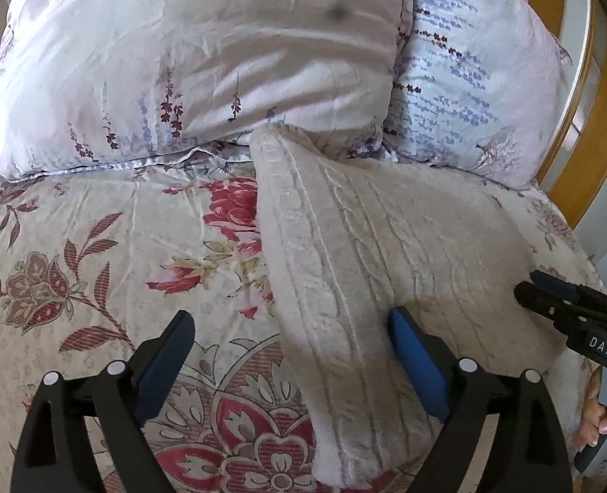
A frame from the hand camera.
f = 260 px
Could you estimate how far pixel <370, 180> is from the camera?
=> 162 millimetres
Pixel <311, 122>: how much farther than the floral bedspread near <79, 263>?
=> 87 millimetres
What distance is pixel <454, 287> from the camera at?
=> 119 millimetres
How much distance separates the camera from pixel <425, 315>?
=> 105 millimetres
